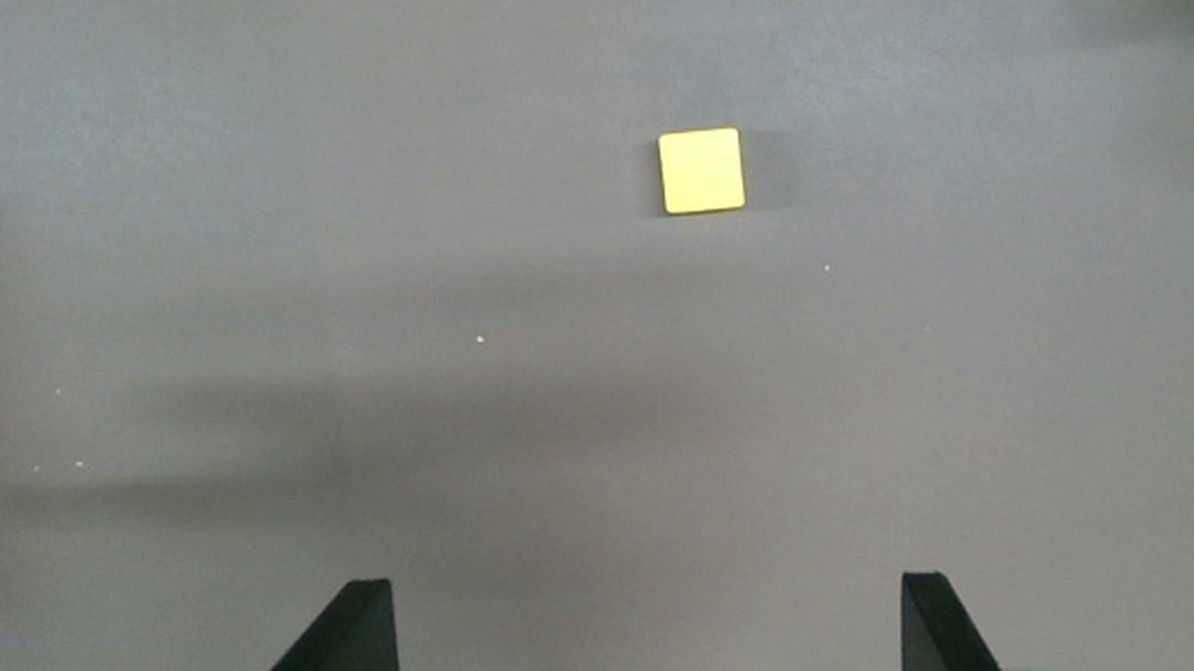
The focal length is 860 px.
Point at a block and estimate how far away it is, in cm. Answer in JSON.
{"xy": [703, 176], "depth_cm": 54.0}
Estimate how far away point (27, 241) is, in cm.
60.1
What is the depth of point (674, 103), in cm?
57.5
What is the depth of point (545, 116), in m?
0.579
